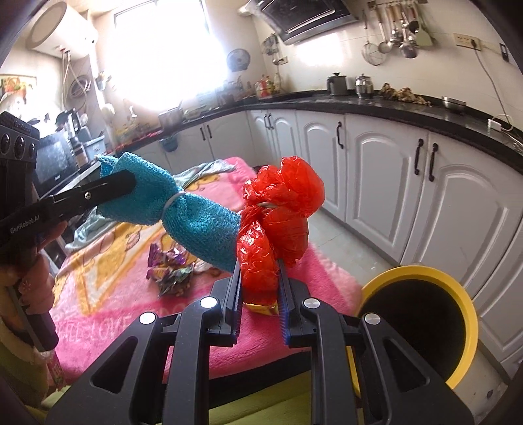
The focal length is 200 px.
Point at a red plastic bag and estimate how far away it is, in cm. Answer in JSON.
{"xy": [287, 219], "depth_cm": 12.9}
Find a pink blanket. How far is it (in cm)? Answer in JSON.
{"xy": [102, 289], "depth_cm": 34.0}
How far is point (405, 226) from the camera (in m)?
0.647
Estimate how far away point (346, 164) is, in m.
0.858
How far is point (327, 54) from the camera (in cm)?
113.2
